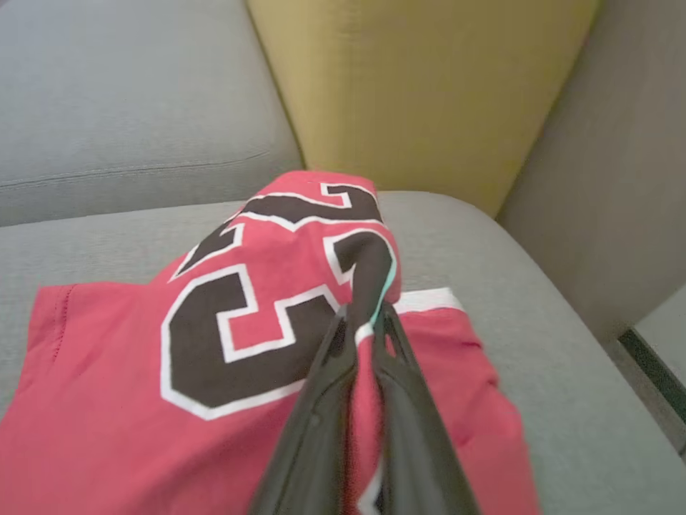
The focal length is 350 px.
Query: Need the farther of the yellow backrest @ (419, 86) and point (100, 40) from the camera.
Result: Point (100, 40).
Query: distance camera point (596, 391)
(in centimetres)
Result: 22.3cm.
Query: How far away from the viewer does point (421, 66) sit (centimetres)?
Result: 35.5cm.
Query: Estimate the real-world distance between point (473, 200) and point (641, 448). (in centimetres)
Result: 36.4cm.
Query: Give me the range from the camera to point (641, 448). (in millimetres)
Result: 196mm.
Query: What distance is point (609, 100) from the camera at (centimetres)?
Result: 38.6cm.
